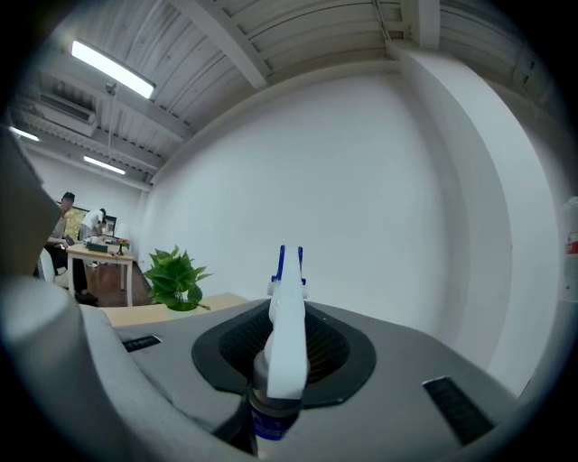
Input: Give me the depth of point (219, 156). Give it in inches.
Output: 51.0 in
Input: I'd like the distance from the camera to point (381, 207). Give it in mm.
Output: 594 mm
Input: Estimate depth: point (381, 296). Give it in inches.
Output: 20.7 in
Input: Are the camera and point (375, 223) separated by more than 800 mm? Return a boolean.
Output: False
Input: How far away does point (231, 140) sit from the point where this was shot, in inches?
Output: 49.0 in
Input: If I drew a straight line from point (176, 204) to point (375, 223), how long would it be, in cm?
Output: 233.3 cm
